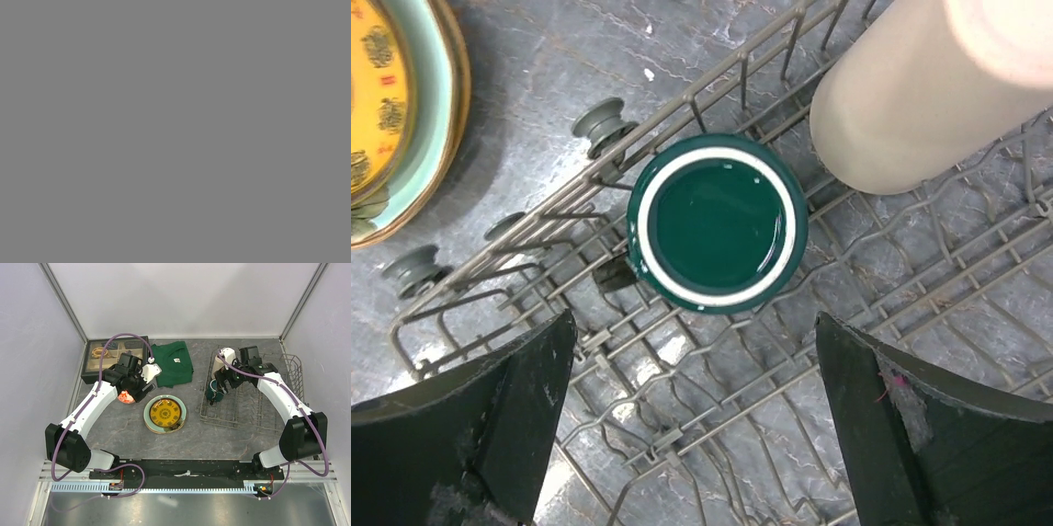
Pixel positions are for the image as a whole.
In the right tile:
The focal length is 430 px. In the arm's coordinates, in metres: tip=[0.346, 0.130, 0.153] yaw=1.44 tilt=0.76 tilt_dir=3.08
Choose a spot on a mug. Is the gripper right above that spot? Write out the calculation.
Mug: at (715, 222)
Going straight down, the gripper lands at: (702, 299)
Error right in the picture ≈ 0.006 m
Error up in the picture ≈ 0.034 m
Picture right, in the arm's axes = (cos(yaw), sin(yaw)) = (cos(1.44), sin(1.44)) = (0.130, 0.991)
Picture up, in the arm's axes = (-sin(yaw), cos(yaw)) = (-0.991, 0.130)
Move = error right · picture right + error up · picture up = 0.006 · (0.130, 0.991) + 0.034 · (-0.991, 0.130) = (-0.033, 0.010) m
New position = tip + move = (0.346, 0.130) + (-0.033, 0.010) = (0.313, 0.140) m
Distance to move = √((-0.033)² + 0.010²) = 0.034 m
Lined up (within 0.02 m)? 0.034 ≥ 0.02, so no
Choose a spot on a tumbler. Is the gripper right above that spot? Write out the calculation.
Tumbler: at (910, 98)
Going straight down, the gripper lands at: (702, 299)
Error right in the picture ≈ 0.079 m
Error up in the picture ≈ 0.079 m
Picture right, in the arm's axes = (cos(yaw), sin(yaw)) = (cos(1.44), sin(1.44)) = (0.130, 0.991)
Picture up, in the arm's axes = (-sin(yaw), cos(yaw)) = (-0.991, 0.130)
Move = error right · picture right + error up · picture up = 0.079 · (0.130, 0.991) + 0.079 · (-0.991, 0.130) = (-0.068, 0.089) m
New position = tip + move = (0.346, 0.130) + (-0.068, 0.089) = (0.278, 0.219) m
Distance to move = √((-0.068)² + 0.089²) = 0.112 m
Lined up (within 0.02 m)? 0.112 ≥ 0.02, so no
